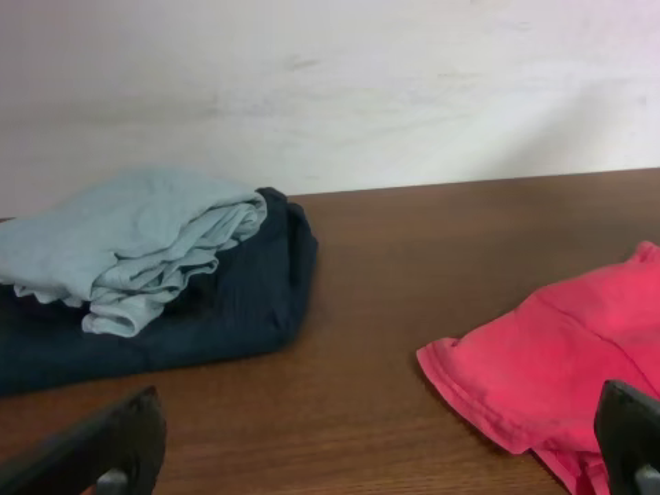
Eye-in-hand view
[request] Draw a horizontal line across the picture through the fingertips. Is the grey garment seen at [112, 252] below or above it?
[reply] above
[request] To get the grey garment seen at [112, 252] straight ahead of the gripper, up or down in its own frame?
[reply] down
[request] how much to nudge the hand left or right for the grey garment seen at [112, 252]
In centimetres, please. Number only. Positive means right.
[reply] -19.6
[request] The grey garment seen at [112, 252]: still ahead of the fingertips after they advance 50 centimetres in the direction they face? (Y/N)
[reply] N
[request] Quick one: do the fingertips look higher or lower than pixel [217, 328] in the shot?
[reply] lower
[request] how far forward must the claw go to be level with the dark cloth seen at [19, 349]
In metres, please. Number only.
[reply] 0.177
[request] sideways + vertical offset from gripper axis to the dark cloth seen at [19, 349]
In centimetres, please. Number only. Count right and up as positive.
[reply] [-25.6, -12.9]
